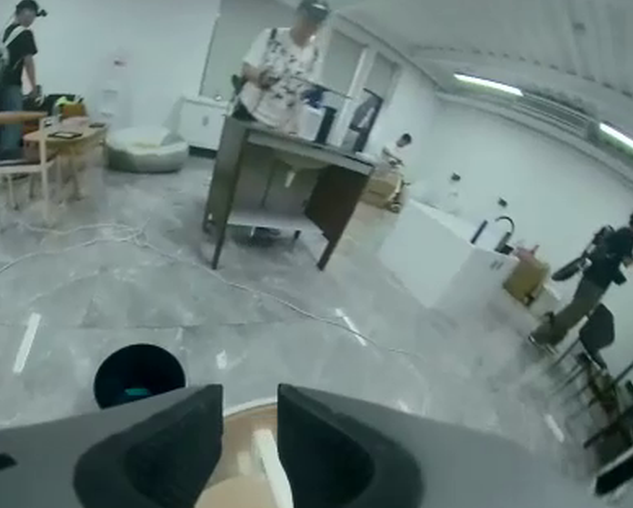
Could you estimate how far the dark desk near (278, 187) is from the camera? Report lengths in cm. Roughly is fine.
Approximately 161 cm
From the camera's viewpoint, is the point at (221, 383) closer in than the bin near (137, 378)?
No
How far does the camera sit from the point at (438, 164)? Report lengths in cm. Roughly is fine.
Approximately 491 cm
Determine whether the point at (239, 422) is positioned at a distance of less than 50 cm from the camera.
Yes
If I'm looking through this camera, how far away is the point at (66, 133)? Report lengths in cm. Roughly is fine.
Approximately 104 cm
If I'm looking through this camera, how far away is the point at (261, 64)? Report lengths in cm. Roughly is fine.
Approximately 119 cm
